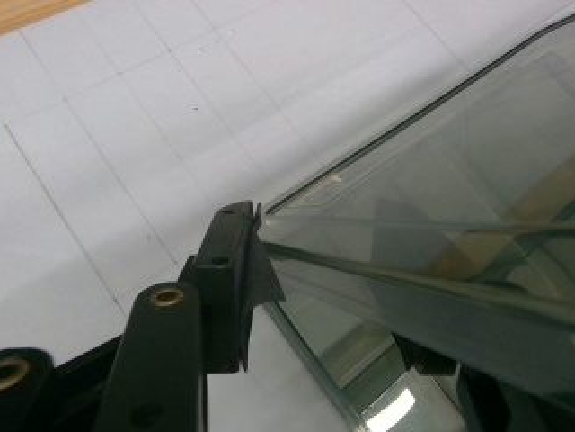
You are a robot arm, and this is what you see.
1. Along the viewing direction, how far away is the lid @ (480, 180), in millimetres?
221 millimetres
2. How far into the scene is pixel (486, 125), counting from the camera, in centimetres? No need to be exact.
24 centimetres
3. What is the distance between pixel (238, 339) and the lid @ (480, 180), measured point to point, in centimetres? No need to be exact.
19 centimetres
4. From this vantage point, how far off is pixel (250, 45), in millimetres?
225 millimetres
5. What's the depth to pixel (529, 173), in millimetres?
227 millimetres
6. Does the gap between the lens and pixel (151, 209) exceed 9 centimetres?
yes
